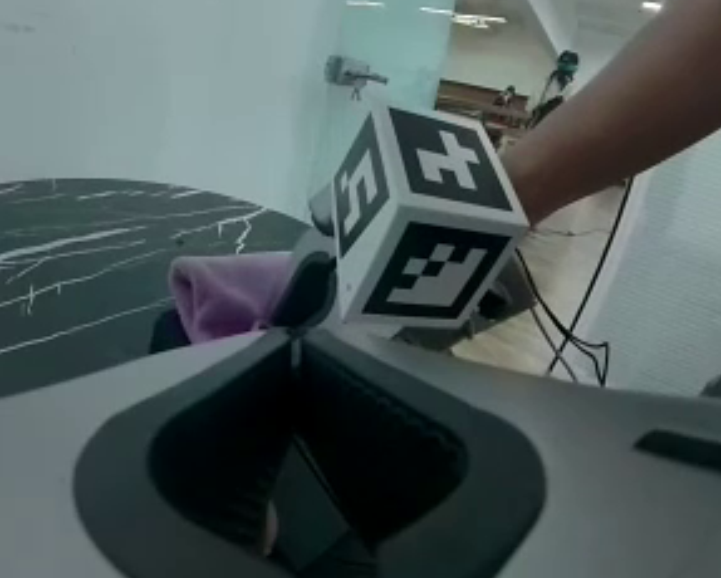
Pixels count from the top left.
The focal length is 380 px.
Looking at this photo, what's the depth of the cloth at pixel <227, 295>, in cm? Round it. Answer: 27 centimeters from the camera.
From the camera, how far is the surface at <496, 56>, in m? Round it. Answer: It's 3.77 meters away.
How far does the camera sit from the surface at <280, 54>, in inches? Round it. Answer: The depth is 34 inches.
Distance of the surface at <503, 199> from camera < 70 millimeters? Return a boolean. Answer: false
